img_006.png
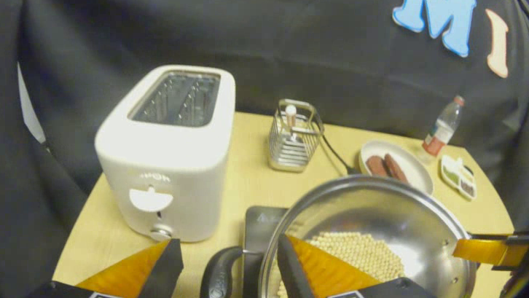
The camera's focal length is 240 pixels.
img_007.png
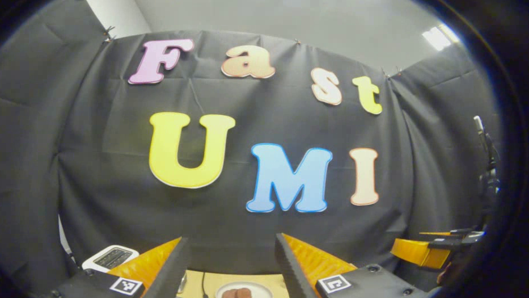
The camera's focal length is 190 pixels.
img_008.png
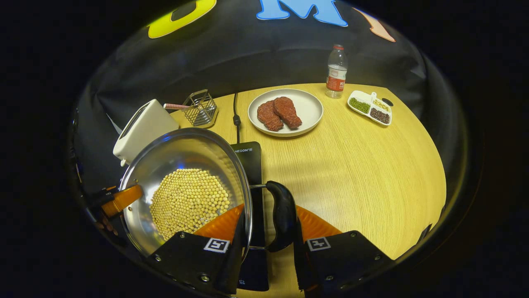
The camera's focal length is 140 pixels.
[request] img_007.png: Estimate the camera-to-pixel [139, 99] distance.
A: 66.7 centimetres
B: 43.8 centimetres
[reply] A
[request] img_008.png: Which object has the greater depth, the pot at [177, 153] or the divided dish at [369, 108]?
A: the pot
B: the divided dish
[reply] B
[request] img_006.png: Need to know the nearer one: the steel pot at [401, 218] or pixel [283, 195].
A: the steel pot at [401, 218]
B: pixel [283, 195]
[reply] A
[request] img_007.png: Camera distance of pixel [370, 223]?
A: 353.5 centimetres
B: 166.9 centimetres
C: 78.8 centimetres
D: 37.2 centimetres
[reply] C
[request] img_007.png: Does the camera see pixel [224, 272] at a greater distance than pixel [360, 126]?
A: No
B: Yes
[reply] A
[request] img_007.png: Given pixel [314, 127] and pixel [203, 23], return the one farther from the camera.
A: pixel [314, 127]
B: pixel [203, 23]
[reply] B
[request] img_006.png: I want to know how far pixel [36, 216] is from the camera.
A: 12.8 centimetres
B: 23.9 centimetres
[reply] B
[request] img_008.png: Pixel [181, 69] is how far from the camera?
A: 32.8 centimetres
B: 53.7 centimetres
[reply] A
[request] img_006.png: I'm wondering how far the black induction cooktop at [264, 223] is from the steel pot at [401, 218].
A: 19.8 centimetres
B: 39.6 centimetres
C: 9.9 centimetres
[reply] A
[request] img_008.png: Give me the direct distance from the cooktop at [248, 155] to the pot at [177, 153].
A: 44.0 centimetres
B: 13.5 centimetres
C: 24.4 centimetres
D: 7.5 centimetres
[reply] B
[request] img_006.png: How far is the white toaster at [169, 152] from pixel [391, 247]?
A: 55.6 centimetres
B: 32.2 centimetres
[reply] B
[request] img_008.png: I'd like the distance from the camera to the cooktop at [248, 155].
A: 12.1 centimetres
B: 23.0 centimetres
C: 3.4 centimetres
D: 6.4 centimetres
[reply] B
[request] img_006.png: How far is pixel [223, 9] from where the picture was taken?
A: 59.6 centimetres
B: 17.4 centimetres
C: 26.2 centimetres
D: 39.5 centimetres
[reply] D
